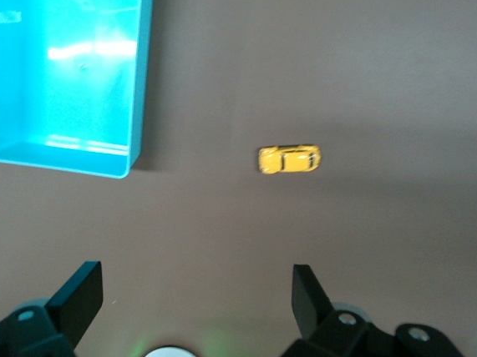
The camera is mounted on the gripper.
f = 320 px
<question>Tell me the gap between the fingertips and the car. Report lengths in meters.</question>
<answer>0.434</answer>
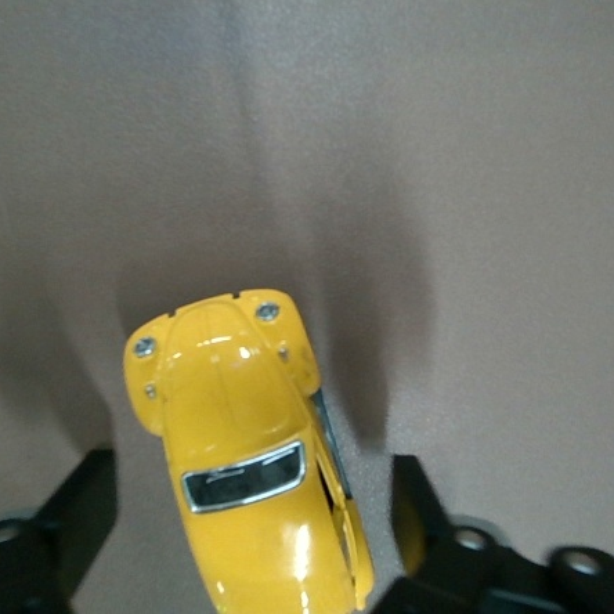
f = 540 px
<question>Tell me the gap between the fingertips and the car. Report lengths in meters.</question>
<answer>0.060</answer>
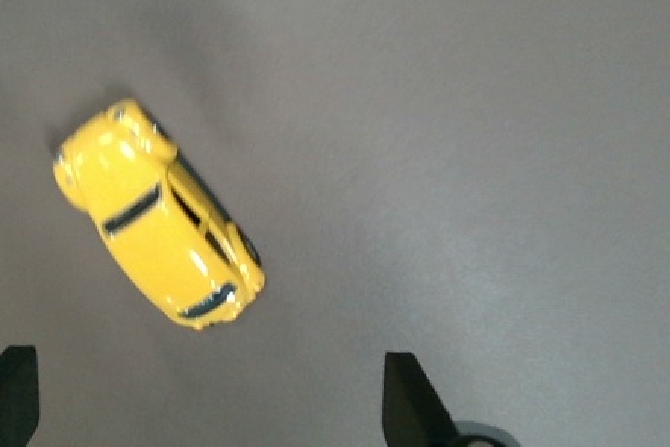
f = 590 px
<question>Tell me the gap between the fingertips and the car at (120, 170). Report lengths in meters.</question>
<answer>0.102</answer>
